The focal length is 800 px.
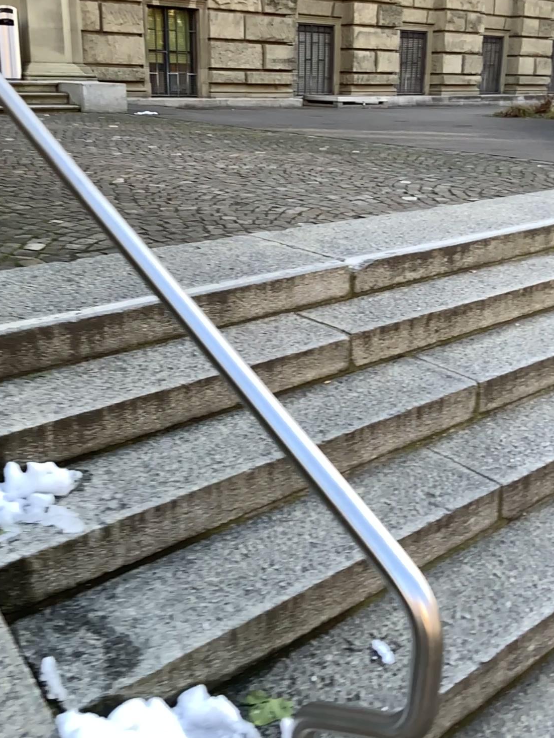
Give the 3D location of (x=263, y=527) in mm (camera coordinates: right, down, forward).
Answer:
(-36, 429, 2192)

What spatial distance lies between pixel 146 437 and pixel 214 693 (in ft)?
2.43

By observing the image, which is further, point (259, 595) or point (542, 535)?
point (542, 535)

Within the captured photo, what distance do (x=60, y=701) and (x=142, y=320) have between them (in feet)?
4.20

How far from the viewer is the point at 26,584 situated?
1845 millimetres

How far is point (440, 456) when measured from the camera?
2590mm

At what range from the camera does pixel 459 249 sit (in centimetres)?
372

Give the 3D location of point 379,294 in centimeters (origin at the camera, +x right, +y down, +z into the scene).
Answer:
(42, -31, 323)

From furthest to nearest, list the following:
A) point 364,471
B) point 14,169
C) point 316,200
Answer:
point 14,169 → point 316,200 → point 364,471

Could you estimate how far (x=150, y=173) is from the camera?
193 inches

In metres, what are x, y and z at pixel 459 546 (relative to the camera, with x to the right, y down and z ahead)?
(0.53, 0.52, 2.36)

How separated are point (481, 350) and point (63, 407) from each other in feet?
5.43

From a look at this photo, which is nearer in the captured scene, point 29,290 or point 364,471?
point 364,471

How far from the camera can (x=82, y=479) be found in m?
2.10

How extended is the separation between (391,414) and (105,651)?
1.20 meters

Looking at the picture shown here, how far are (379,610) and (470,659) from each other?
264 mm

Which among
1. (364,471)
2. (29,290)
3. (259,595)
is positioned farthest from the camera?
(29,290)

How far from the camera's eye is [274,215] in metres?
4.01

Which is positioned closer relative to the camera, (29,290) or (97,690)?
(97,690)

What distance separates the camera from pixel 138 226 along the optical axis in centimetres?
360

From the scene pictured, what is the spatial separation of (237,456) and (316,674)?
624 millimetres

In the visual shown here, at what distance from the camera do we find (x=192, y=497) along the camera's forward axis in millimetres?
2093

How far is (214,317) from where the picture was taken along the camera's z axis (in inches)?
110
